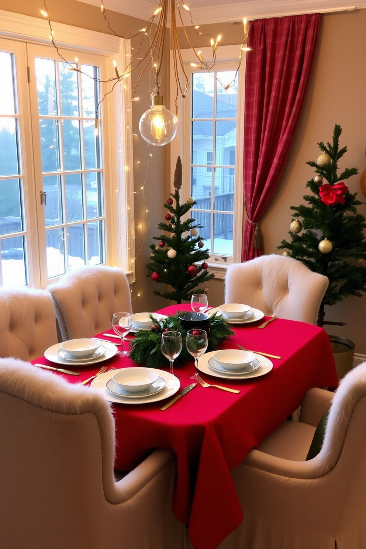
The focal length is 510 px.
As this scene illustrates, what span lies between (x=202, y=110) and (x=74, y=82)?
122 centimetres

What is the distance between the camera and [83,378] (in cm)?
191

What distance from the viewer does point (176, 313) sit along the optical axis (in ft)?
7.67

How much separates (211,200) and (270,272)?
1.62 m

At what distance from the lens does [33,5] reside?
2.98m

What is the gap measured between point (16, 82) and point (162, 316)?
5.66 ft

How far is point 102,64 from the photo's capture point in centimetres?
371

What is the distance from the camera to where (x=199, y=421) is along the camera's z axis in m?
1.60

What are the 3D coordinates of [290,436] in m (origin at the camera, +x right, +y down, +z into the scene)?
(0.44, 0.66, 2.10)

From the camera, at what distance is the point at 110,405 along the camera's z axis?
1669 millimetres

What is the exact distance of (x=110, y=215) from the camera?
4035mm

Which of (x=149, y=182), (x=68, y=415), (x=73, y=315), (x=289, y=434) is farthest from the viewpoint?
(x=149, y=182)

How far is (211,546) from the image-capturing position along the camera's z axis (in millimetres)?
1596

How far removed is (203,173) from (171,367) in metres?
2.83

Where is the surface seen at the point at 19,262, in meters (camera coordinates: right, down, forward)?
(-1.05, -0.07, 3.27)

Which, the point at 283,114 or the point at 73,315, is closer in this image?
the point at 73,315

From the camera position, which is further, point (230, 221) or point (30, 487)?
point (230, 221)

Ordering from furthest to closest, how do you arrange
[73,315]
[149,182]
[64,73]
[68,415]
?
[149,182] → [64,73] → [73,315] → [68,415]

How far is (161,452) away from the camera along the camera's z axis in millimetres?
1656

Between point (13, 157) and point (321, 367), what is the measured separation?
85.8 inches

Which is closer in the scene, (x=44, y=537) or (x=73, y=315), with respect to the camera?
(x=44, y=537)

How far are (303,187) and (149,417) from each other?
2728mm

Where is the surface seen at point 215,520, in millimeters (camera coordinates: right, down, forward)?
(100, 761, 1587)
